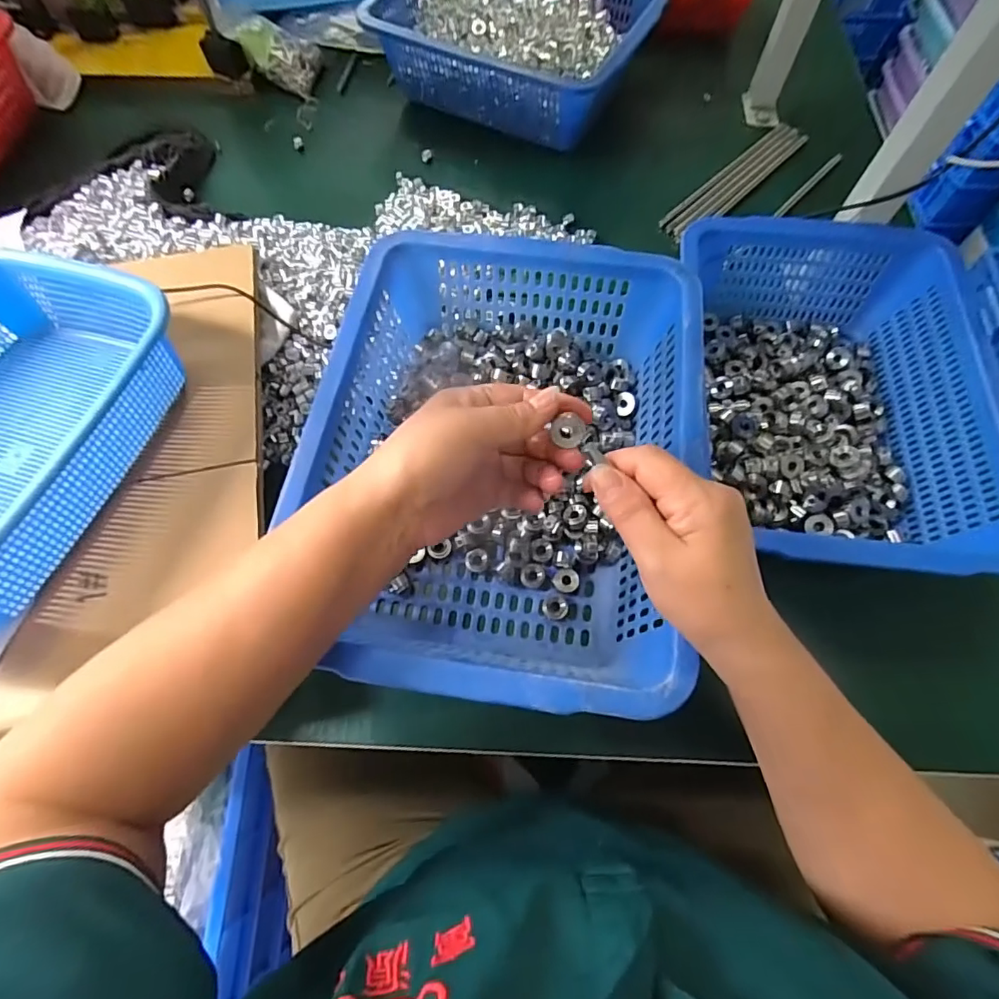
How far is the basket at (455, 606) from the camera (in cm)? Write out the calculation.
Opposite edges: (489, 236), (489, 702)
Real size ≈ 36.8 cm
Size in the image = 702 - 236 = 466 px
Focal length ≈ 530 px
Depth = focal length · real size / size in the image = 530 · 36.8 / 466 = 41.9 cm
